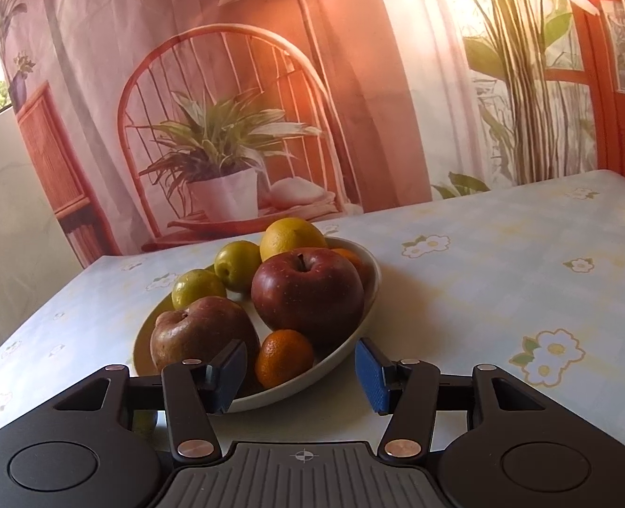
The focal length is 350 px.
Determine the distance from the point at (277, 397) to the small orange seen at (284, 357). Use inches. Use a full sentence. The real-world distance between the point at (277, 397) and the small orange seen at (284, 357) is approximately 0.9 in.
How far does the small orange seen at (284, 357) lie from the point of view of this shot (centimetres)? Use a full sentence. Measured from the camera, the small orange seen at (284, 357) is 17.4 cm away.
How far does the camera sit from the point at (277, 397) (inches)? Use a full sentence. The point at (277, 397) sits 6.7 in from the camera.
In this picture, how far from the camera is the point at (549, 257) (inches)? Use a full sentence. The camera sees the point at (549, 257) at a depth of 9.0 in.
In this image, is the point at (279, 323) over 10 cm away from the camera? Yes.
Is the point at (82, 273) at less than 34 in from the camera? Yes.
